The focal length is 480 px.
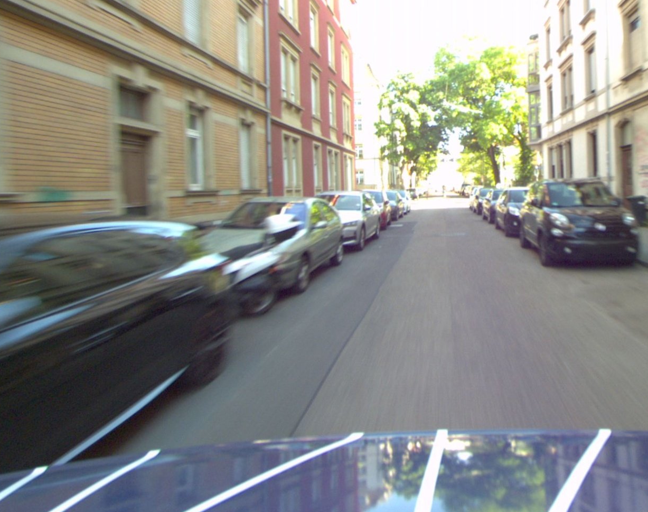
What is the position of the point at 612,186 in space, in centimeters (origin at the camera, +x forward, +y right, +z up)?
(1520, 1029, 237)

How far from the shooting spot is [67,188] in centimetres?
872

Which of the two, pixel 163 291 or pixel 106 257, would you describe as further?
pixel 163 291

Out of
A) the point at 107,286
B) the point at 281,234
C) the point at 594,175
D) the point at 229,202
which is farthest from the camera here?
the point at 594,175

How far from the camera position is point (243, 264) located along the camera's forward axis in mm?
6266

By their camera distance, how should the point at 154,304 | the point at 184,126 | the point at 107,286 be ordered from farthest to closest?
the point at 184,126 > the point at 154,304 > the point at 107,286

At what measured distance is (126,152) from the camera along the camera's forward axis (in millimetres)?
10448

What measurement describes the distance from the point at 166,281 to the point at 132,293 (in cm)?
43

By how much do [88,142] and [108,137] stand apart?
0.50 m

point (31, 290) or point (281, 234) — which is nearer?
point (31, 290)

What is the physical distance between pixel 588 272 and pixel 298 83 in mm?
15275

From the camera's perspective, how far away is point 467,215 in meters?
24.8

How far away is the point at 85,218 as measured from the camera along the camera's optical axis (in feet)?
30.2

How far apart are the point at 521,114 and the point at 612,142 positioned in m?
35.1

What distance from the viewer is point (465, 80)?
5374cm

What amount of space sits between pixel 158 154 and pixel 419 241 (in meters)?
7.11

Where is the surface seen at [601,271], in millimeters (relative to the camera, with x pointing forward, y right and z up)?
(8136, 5165, -353)

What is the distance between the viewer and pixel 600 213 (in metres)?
7.89

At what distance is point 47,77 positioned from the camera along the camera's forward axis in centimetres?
820

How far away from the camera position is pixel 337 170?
1104 inches

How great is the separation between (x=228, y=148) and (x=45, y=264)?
37.6 feet

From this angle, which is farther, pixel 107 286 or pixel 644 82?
pixel 644 82

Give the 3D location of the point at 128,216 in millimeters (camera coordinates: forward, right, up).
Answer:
(10546, -3588, 848)
